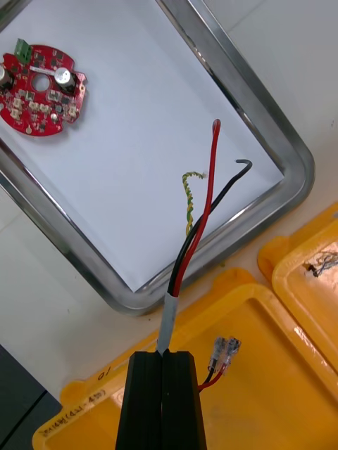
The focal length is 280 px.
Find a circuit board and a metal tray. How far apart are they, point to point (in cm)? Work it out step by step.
Circuit board: at (22, 107), depth ≈ 27.8 cm
Metal tray: at (193, 22), depth ≈ 25.3 cm
Offset in the image plane ≈ 18.3 cm
Depth offset = 27.8 - 25.3 = 2.5 cm
Distance = √(offset in the image plane² + depth offset²) = √(18.3² + 2.5²) = 18.5 cm
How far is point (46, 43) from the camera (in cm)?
27.8
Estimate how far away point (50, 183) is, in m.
0.305
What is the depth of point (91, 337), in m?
0.347
